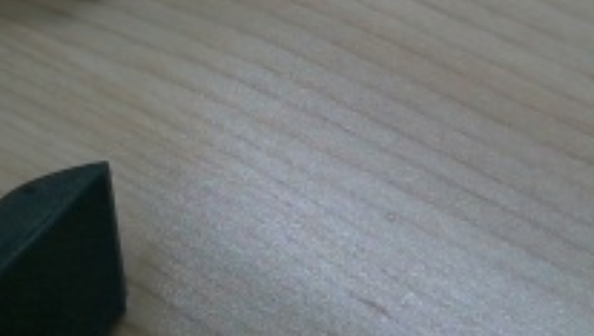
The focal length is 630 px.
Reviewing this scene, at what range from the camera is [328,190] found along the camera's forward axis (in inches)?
4.12

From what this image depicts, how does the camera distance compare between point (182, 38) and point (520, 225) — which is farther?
point (182, 38)

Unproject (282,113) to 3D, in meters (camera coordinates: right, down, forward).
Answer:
(-0.002, -0.010, 0.112)

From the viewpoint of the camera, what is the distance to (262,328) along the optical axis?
9.7cm

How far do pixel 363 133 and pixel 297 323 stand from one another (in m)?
0.034

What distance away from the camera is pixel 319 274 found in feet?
0.325

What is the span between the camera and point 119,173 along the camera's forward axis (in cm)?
11.0

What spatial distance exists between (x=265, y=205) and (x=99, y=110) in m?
0.036

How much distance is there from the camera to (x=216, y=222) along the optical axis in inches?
4.11

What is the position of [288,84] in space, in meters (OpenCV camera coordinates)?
(-0.001, -0.015, 0.114)

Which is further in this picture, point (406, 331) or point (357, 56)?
point (357, 56)

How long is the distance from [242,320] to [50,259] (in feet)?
0.113

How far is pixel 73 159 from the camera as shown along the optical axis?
11.2 centimetres

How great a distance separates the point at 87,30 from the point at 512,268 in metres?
0.089

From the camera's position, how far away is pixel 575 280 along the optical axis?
0.308 ft

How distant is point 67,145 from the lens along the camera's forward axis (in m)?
0.113

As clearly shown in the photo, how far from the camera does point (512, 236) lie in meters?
0.098

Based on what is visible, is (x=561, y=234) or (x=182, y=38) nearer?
(x=561, y=234)

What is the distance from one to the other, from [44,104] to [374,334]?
0.071 metres

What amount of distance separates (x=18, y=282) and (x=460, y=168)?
68 millimetres

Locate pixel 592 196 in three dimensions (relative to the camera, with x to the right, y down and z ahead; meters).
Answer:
(0.049, 0.005, 0.099)
